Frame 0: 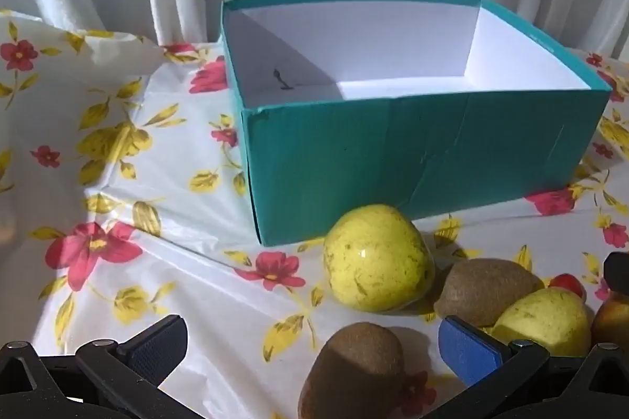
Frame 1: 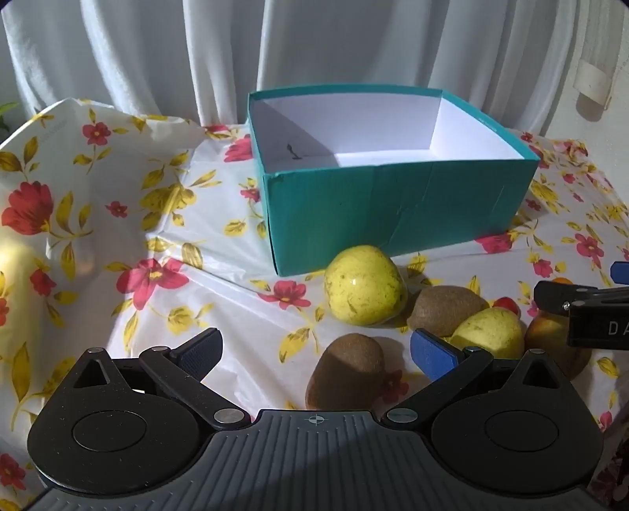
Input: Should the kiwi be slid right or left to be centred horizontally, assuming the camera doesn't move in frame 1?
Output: left
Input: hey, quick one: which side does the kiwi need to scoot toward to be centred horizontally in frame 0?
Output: left
